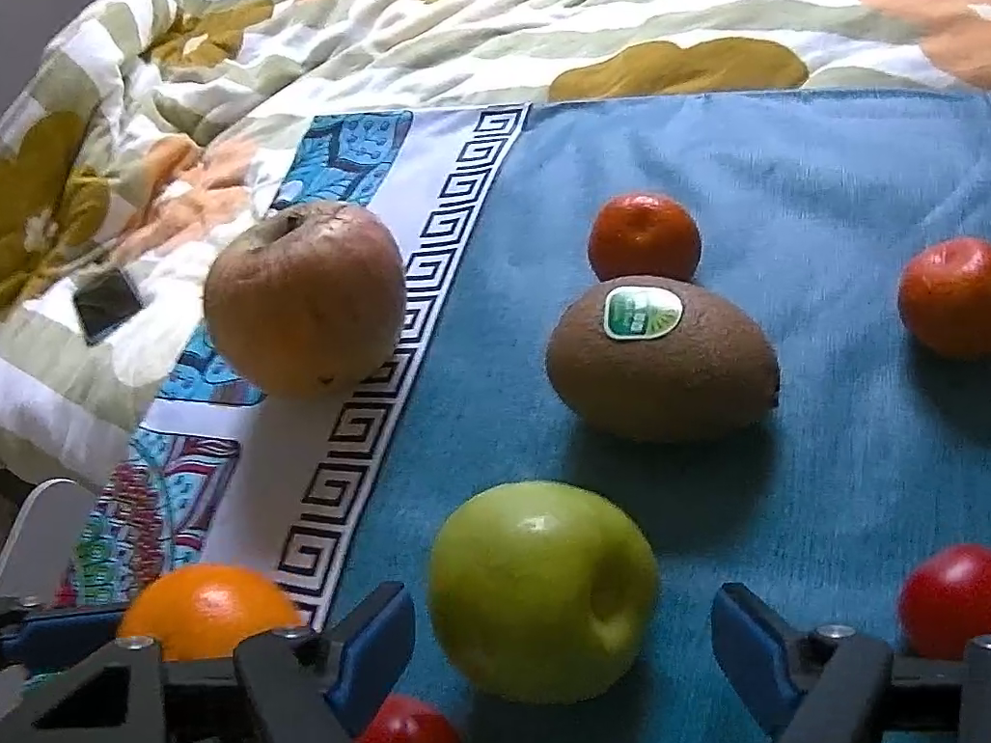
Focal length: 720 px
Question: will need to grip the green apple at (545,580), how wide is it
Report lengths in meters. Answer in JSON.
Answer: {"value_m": 0.05}

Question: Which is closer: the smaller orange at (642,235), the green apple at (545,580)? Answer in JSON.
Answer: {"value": "green apple"}

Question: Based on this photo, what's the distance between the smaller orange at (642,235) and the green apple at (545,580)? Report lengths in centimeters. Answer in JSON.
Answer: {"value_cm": 13}

